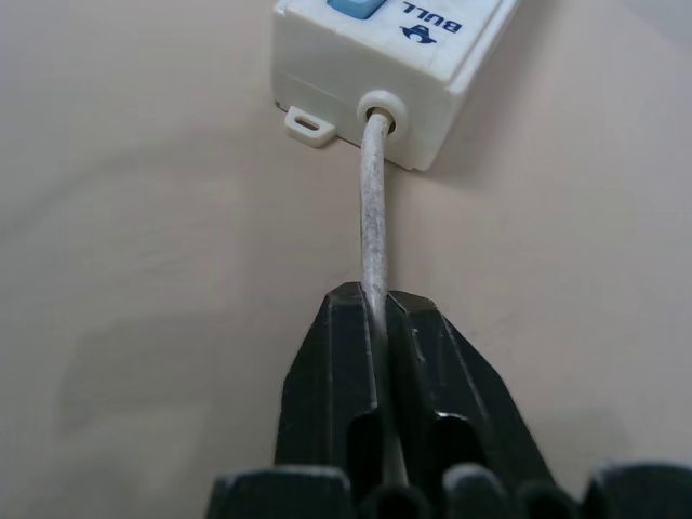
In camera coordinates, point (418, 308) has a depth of 8cm.
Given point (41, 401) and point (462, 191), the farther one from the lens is point (462, 191).
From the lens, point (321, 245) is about 12cm away.
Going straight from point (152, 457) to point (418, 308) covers 7cm.
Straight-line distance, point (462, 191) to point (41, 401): 12cm.
